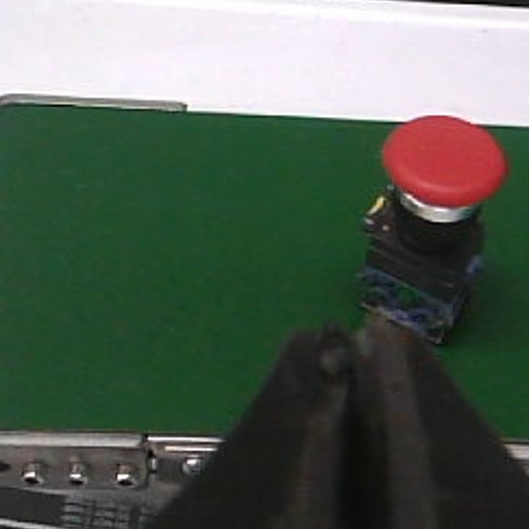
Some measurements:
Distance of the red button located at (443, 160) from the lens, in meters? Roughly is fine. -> I'd estimate 0.33 meters.
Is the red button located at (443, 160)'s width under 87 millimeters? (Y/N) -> Y
